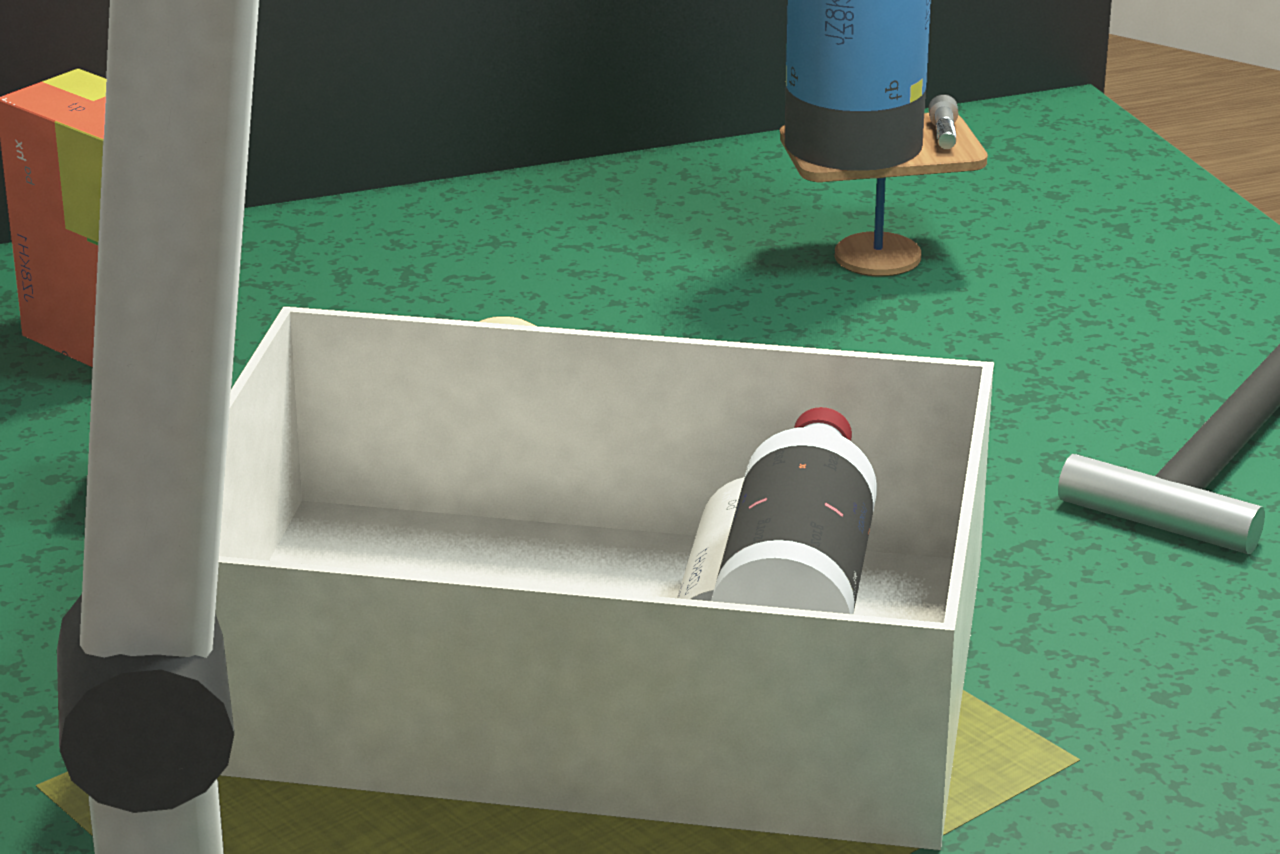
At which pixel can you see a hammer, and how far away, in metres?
(1187, 474), 1.611 metres

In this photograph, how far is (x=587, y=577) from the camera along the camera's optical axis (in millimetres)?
1554

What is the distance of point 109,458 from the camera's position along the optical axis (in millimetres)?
1056

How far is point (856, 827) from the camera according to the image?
135.2cm

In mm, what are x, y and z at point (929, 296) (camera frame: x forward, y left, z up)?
(1859, -184, 83)

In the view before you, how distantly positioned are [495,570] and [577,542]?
0.171ft

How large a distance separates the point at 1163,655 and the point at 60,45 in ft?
2.719

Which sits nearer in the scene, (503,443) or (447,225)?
(503,443)

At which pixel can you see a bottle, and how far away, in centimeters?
(801, 520), 136.3 centimeters

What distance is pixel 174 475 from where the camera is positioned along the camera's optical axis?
105.5 cm

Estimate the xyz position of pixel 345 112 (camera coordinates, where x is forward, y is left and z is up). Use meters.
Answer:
(1.971, 0.198, 0.212)

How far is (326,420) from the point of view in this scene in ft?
5.240

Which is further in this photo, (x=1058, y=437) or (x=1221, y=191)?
(x=1221, y=191)

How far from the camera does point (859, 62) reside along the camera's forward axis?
1791mm

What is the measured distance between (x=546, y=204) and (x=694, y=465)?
455 millimetres

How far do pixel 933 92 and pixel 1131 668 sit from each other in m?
0.741

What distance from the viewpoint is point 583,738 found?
135.4 cm

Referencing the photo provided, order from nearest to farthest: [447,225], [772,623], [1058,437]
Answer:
[772,623] → [1058,437] → [447,225]

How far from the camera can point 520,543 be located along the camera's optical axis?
158.4 centimetres
